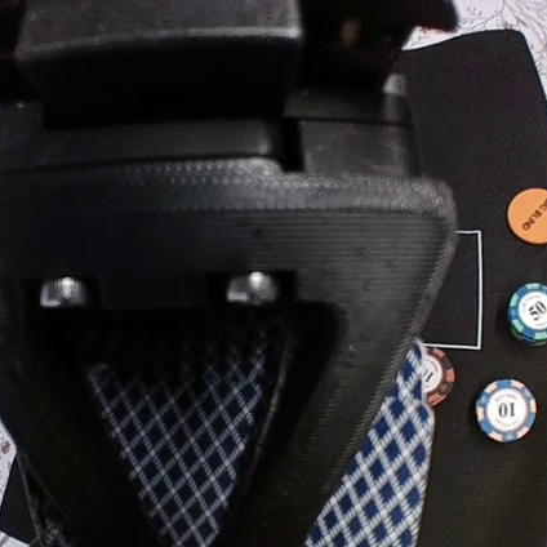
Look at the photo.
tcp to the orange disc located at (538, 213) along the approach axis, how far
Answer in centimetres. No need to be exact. 21 cm.
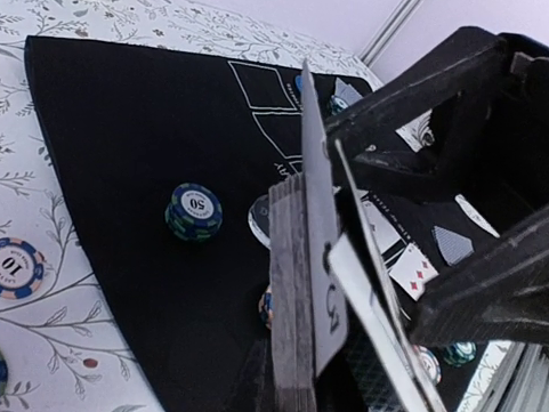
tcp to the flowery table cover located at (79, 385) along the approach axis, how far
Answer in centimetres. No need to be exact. 3 cm.
